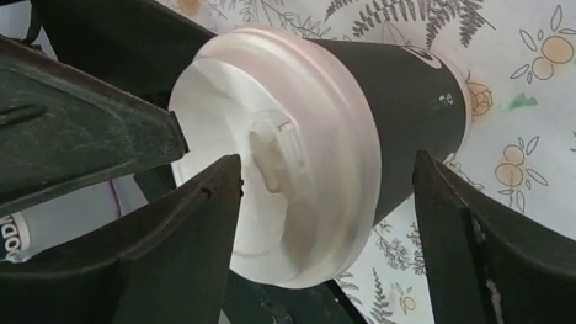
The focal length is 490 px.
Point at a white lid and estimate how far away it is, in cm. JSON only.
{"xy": [264, 95], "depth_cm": 14.2}
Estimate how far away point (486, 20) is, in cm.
21.8
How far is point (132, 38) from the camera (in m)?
0.201
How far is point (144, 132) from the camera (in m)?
0.125
